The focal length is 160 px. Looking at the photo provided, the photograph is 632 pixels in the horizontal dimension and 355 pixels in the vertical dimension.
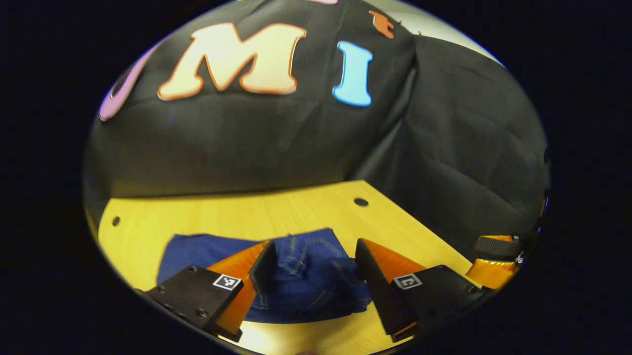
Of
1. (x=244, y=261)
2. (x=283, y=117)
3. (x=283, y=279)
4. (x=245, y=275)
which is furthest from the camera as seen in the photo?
(x=283, y=117)

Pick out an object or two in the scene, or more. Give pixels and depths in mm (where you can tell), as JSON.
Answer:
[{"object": "jeans", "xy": [301, 278]}, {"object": "table", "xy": [237, 217], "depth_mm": 359}]

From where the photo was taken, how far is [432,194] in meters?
0.576

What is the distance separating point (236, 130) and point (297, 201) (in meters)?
0.288

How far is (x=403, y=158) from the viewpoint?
2.176 feet

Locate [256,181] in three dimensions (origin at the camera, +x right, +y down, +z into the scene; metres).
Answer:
(-0.174, 0.004, 0.435)

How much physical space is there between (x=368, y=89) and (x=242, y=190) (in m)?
0.556

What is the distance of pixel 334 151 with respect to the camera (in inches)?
20.67

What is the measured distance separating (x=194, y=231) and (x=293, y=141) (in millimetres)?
376

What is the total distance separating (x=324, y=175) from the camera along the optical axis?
569 mm

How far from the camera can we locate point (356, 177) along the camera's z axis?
676mm

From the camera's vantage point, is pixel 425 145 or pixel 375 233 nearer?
pixel 375 233

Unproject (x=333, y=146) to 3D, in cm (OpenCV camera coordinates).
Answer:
(5.8, -12.6, 51.1)

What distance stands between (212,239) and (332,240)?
268 millimetres

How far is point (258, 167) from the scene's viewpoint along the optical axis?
0.414 meters

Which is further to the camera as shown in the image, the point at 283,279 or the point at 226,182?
the point at 226,182

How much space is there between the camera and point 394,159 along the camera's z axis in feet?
2.256

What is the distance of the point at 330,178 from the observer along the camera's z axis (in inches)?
23.31
